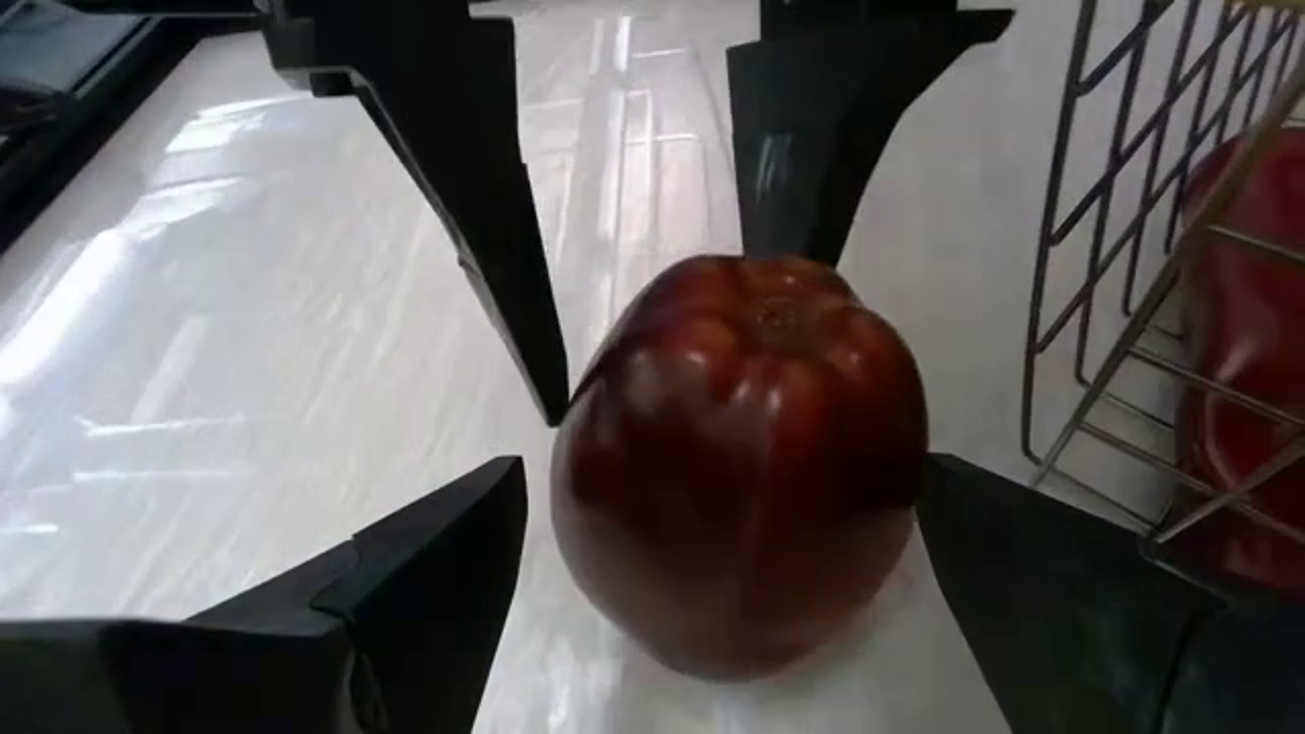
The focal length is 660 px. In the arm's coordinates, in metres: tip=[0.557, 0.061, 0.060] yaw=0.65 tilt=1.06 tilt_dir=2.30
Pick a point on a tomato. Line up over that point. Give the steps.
Tomato: pixel (745, 469)
Spot straight below the gripper: (719, 488)
Offset right in the image: about 0.004 m
Offset up in the image: about -0.006 m (as if seen from straight overhead; perspective puts the point's pixel above the landing spot)
Image right, in the arm's axes = (cos(yaw), sin(yaw)) = (cos(0.65), sin(0.65)) = (0.796, 0.605)
Image up, in the arm's axes = (-sin(yaw), cos(yaw)) = (-0.605, 0.796)
Move = offset right * image right + offset up * image up = 0.004 * (0.796, 0.605) + (-0.006) * (-0.605, 0.796) = (0.007, -0.002) m
Target = tip + move = (0.557, 0.061) + (0.007, -0.002) = (0.564, 0.059) m
Distance to move = sqrt(0.007^2 + (-0.002)^2) = 0.007 m
Lined up before the move (within 0.02 m)? 0.007 < 0.02, so yes
